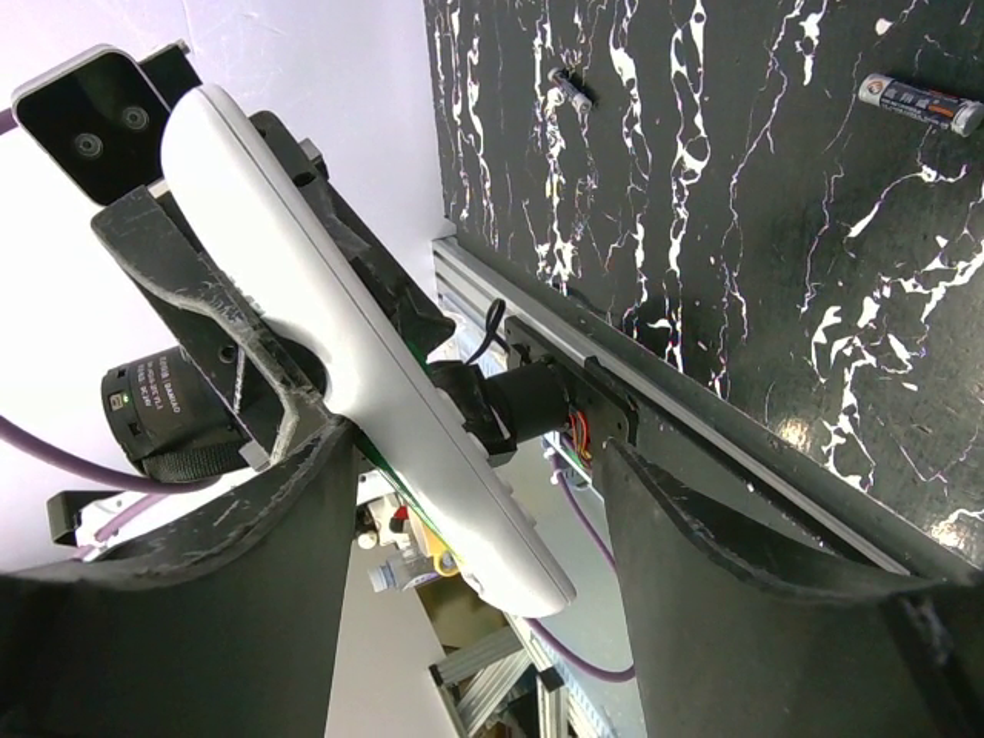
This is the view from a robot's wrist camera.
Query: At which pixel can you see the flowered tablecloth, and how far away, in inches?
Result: I can't find the flowered tablecloth in this picture.
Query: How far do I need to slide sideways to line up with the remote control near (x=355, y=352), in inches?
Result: Something like 1.1 inches left.
